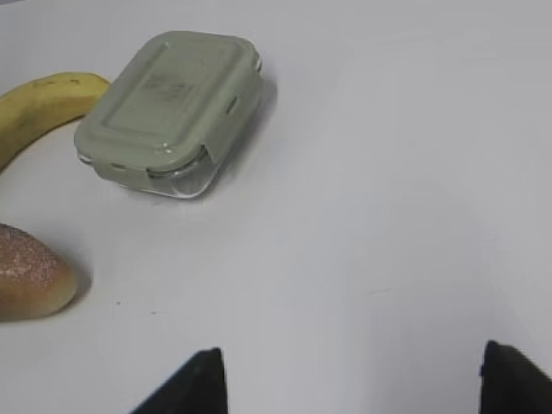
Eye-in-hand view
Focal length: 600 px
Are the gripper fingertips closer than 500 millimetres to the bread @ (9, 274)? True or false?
true
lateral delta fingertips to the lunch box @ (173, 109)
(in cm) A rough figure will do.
left 12
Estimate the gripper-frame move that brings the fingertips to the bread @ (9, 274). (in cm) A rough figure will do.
left 21, down 9 and forward 25
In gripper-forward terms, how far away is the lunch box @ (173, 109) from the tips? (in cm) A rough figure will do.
34
